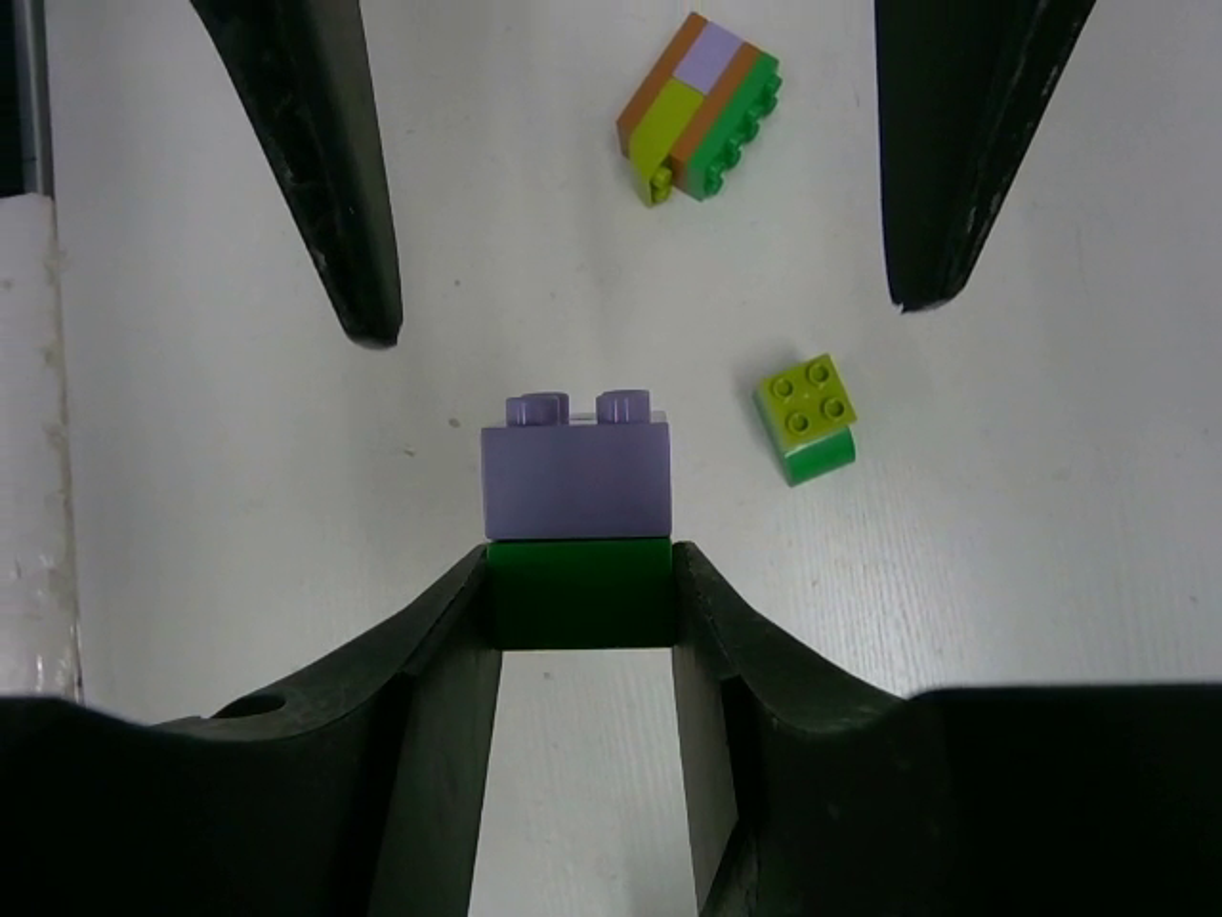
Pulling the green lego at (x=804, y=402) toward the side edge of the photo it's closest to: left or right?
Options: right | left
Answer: right
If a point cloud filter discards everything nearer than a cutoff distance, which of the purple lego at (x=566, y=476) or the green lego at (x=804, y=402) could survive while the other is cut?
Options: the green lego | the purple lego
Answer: the green lego
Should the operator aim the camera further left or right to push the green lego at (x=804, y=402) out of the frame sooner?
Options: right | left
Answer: left
